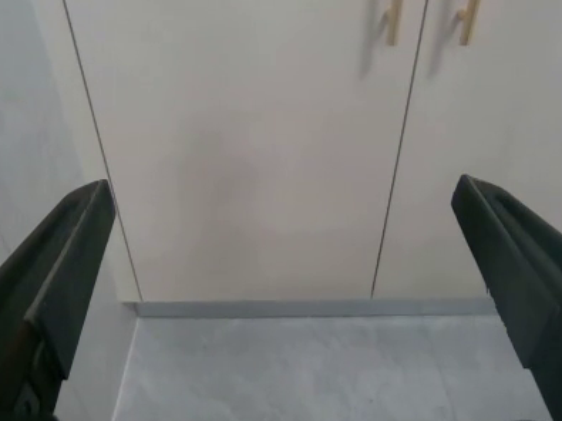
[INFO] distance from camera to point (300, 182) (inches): 25
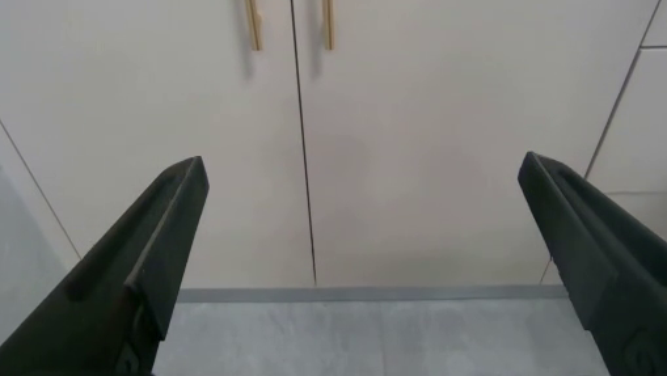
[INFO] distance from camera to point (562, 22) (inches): 18
